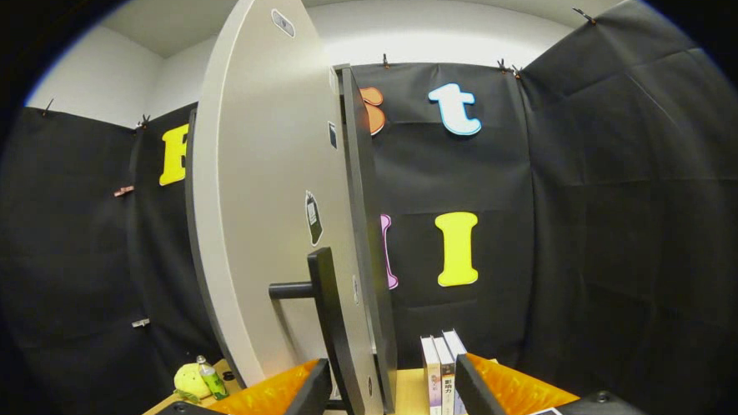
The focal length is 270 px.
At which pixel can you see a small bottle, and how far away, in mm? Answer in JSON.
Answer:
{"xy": [210, 377], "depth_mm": 542}

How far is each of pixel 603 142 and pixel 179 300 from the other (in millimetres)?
1640

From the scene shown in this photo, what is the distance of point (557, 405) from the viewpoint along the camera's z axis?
2.20 inches

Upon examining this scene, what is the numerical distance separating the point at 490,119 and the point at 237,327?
1101mm

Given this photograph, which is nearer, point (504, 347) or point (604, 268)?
point (604, 268)

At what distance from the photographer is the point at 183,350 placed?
2.685 feet

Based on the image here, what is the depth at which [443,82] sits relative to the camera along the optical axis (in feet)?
3.199

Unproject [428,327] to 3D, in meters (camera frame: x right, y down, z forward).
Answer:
(0.216, 0.507, 0.899)

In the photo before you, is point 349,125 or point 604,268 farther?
point 604,268

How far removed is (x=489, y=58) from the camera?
3.210 ft

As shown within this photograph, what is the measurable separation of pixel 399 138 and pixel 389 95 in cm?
21.5

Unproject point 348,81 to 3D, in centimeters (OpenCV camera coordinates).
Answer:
(-4.3, -28.2, 47.6)

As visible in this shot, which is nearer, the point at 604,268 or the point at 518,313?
the point at 604,268

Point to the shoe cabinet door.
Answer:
(267, 209)

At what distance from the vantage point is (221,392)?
550 mm

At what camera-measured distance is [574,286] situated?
0.696m

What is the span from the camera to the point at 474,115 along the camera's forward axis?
0.954 metres

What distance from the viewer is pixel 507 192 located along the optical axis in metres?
0.922

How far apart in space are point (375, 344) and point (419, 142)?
30.51 inches
